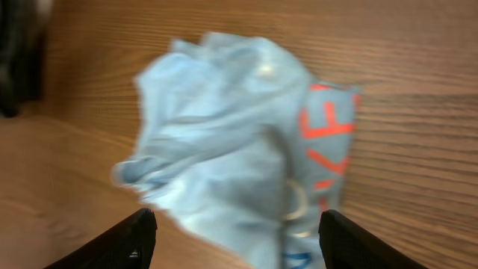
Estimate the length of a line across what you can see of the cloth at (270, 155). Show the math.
True size ≈ 23.4 cm
Endpoints: (142, 123), (343, 174)
Size in pixels = √((343 − 142)² + (174 − 123)²) = 207 px
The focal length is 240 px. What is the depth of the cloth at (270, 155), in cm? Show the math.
Depth = focal length × true size ÷ size in pixels = 240 × 23.4 ÷ 207 = 27.1 cm
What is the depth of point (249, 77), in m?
0.24
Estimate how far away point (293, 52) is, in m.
0.25
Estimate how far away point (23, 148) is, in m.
0.42
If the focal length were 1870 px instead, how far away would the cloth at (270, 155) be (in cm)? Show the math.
Depth = focal length × true size ÷ size in pixels = 1870 × 23.4 ÷ 207 = 211.4 cm
